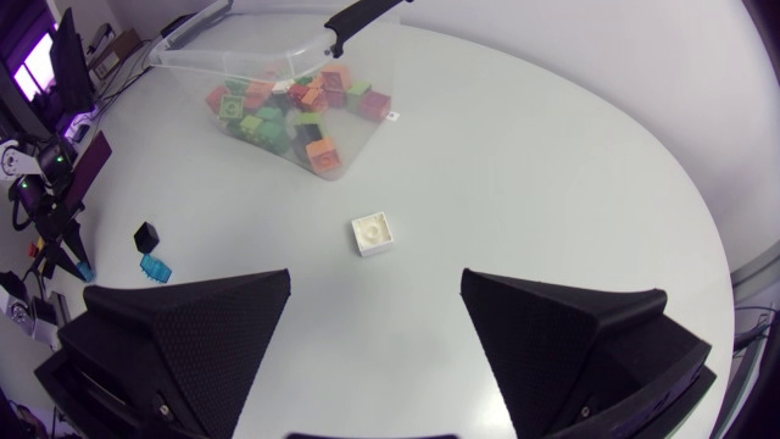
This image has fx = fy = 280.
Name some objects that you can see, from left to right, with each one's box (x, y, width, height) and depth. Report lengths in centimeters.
- clear plastic container: [150, 0, 251, 179], 17.1 cm
- red toy block: [206, 85, 23, 28], 26.7 cm
- green toy block: [219, 95, 25, 25], 25.6 cm
- green toy block: [225, 78, 24, 18], 20.3 cm
- green toy block: [240, 115, 23, 23], 28.0 cm
- red toy block: [244, 95, 23, 18], 22.3 cm
- red toy block: [245, 80, 29, 20], 19.0 cm
- green toy block: [256, 106, 28, 17], 22.8 cm
- green toy block: [257, 122, 33, 33], 28.0 cm
- red toy block: [288, 84, 22, 22], 18.2 cm
- red toy block: [300, 88, 28, 24], 19.4 cm
- red toy block: [306, 138, 35, 35], 26.7 cm
- red toy block: [321, 65, 30, 26], 20.2 cm
- red toy block: [324, 90, 22, 19], 21.6 cm
- green toy block: [346, 80, 26, 33], 24.4 cm
- white toy block: [352, 212, 42, 45], 26.2 cm
- red toy block: [360, 90, 31, 32], 30.1 cm

